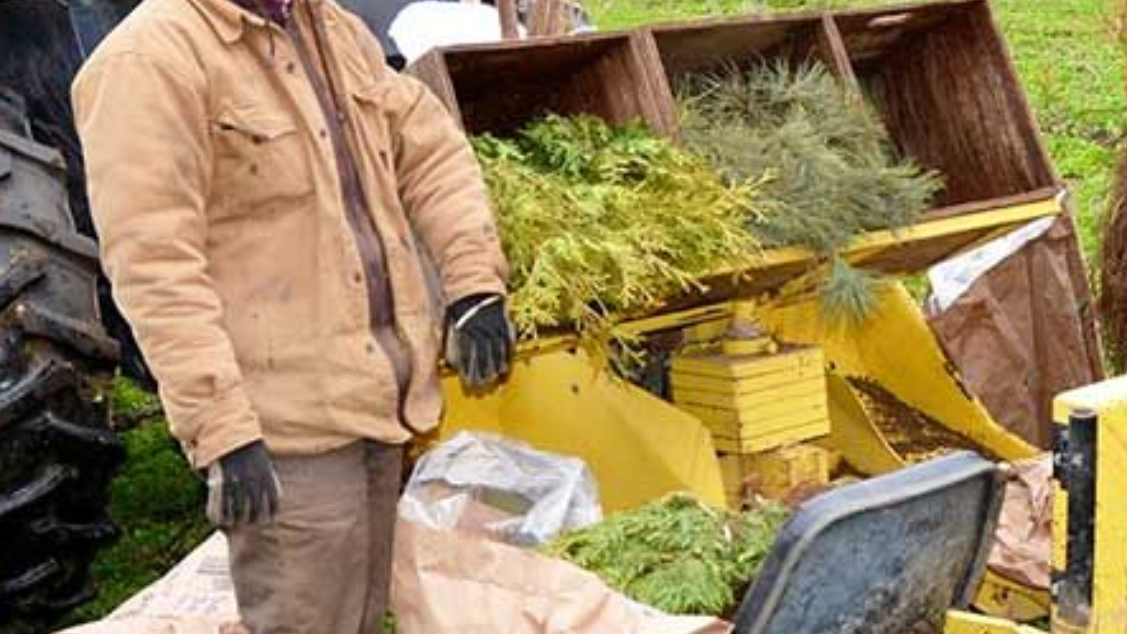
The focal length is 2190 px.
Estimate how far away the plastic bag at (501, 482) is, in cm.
423.4
